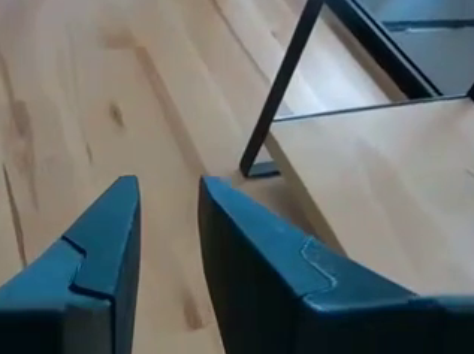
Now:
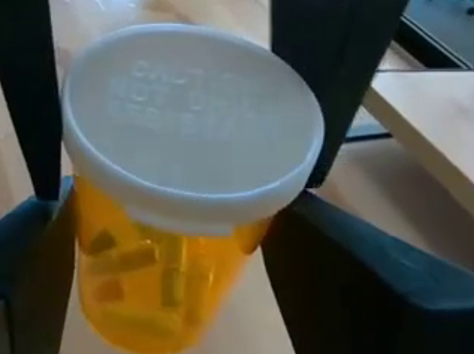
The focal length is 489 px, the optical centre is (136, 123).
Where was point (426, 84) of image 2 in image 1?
[342, 128]
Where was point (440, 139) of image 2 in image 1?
[325, 191]
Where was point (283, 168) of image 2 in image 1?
moved
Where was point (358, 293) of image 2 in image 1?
on the gripper
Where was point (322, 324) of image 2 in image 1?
on the gripper
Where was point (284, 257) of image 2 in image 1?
on the gripper
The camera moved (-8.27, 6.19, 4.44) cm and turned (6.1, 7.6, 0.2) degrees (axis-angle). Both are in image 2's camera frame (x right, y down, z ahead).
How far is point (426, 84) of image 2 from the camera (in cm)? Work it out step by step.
Match in image 1: (342, 128)
Lens distortion: small
With the camera's turn undone = (342, 128) rotated by (-6.1, -7.6, -0.2) degrees = (270, 178)
Parallax in x = 270 - 426 = -156 px
Pixels from centre = 270 - 136 = 134 px
Depth = (focal length * move right - pixels from centre * move ahead) / parallax = (489 * (-8.27) - 134 * 4.44) / (-156) = (-4044.03 - 594.96) / (-156) = -4638.99 / (-156) = 29.7 cm
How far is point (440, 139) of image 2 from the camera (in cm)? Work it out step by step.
Match in image 1: (325, 191)
Lens distortion: small
With the camera's turn undone = (325, 191) rotated by (-6.1, -7.6, -0.2) degrees = (257, 241)
Parallax in x = 257 - 440 = -183 px
Pixels from centre = 257 - 136 = 121 px
Depth = (focal length * move right - pixels from centre * move ahead) / parallax = (489 * (-8.27) - 121 * 4.44) / (-183) = (-4044.03 - 537.24) / (-183) = -4581.27 / (-183) = 25.0 cm
